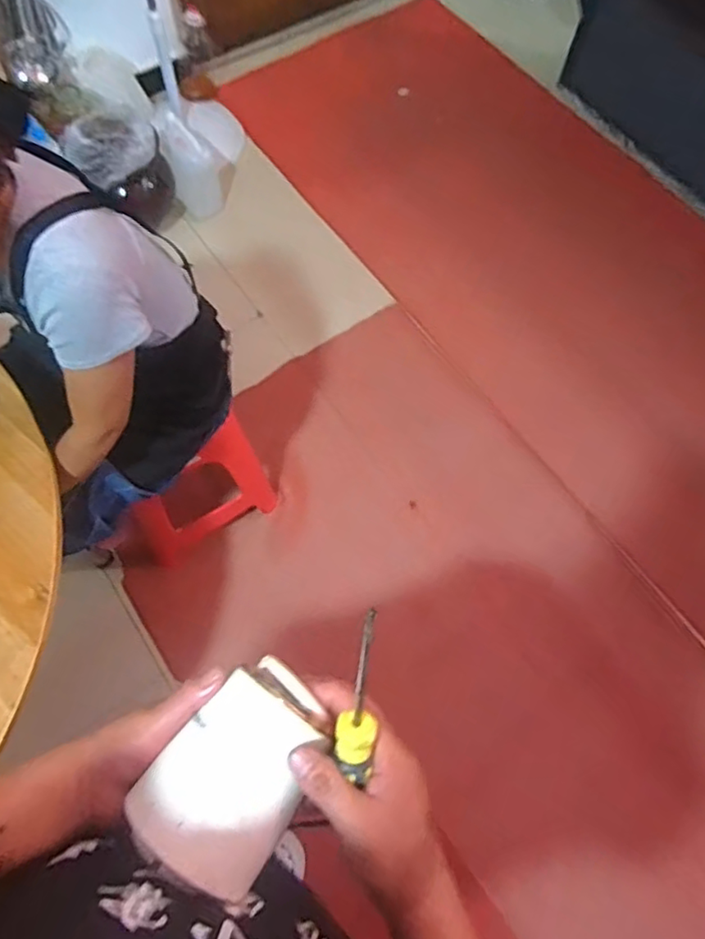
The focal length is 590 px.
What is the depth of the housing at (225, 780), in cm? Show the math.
Endpoints: (288, 667), (161, 871)
Real span: about 16.1 cm
Span in pixels = sqrt((288 - 161)^2 + (871 - 667)^2) = 240 px
Distance from the camera = focal length * real span / span in pixels = 590 * 16.1 / 240 = 39.6 cm
